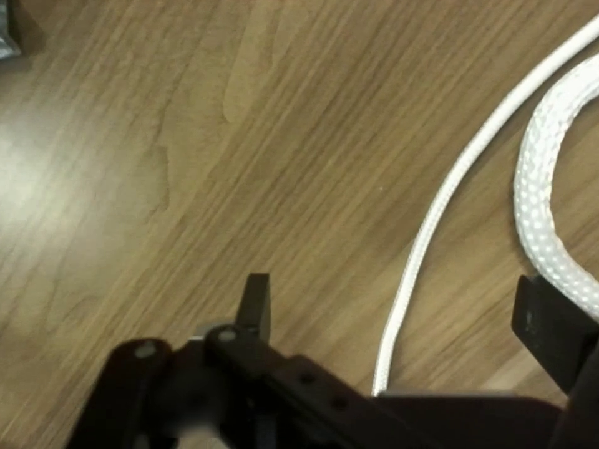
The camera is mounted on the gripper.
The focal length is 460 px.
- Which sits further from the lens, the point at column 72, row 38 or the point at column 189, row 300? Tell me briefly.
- the point at column 189, row 300
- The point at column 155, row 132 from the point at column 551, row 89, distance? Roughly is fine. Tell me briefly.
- approx 16 cm
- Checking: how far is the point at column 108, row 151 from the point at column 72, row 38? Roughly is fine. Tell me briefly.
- 5 cm
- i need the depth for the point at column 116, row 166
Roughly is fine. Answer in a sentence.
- The camera is 20 cm from the point at column 116, row 166.
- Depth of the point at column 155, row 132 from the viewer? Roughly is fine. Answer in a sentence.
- Its depth is about 19 cm.
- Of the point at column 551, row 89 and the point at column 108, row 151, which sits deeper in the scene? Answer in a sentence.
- The point at column 108, row 151 is further.
